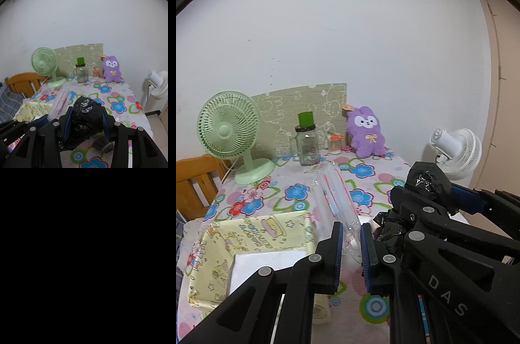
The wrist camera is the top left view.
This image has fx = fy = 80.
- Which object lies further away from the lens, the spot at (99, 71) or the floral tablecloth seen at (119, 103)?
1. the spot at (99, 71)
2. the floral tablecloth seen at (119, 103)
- 1
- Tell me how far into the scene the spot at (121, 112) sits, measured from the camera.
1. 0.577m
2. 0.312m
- 2
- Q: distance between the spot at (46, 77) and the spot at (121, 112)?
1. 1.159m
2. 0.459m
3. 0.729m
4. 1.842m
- 3
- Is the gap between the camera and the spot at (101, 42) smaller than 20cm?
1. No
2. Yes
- 1
